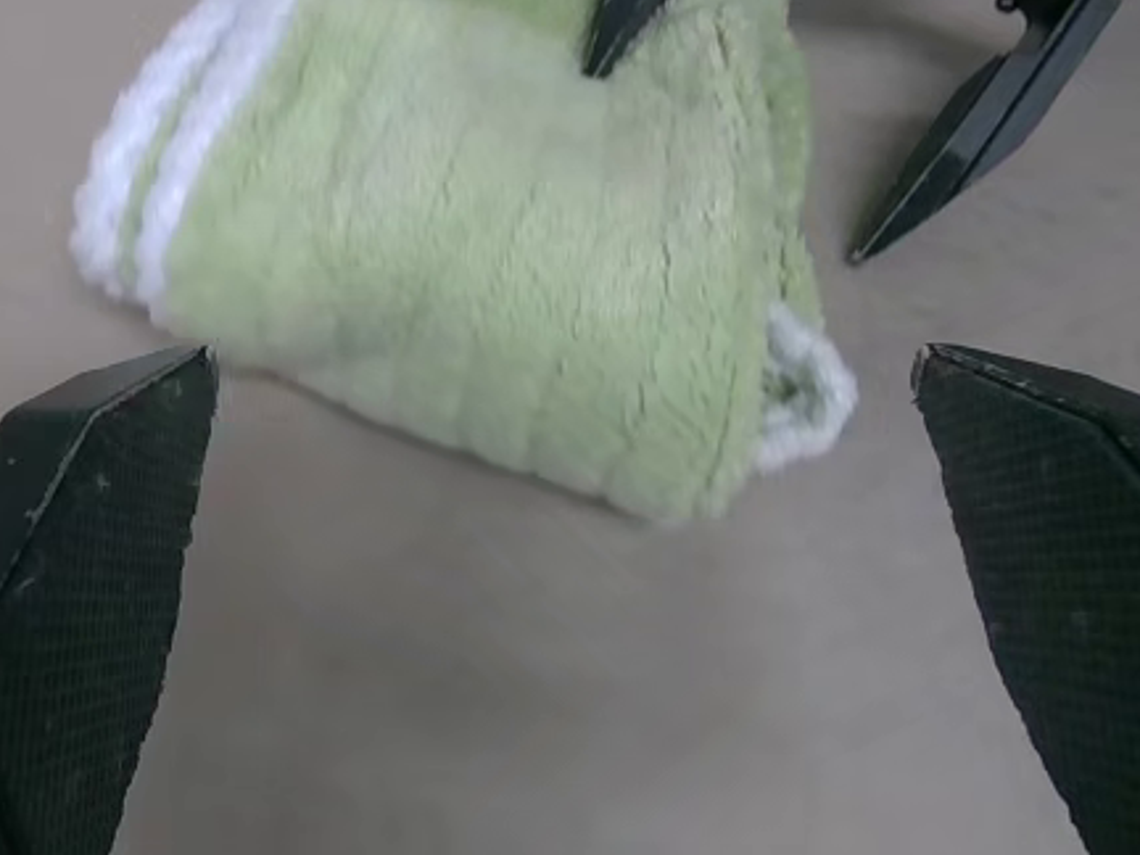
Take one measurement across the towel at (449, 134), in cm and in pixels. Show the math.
True size ≈ 13.5 cm
Endpoints: (169, 34), (812, 265)
Size in pixels = √((812 − 169)² + (265 − 34)²) = 683 px
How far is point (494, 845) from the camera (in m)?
0.160
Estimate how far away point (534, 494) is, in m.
0.195
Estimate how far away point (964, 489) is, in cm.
9.5
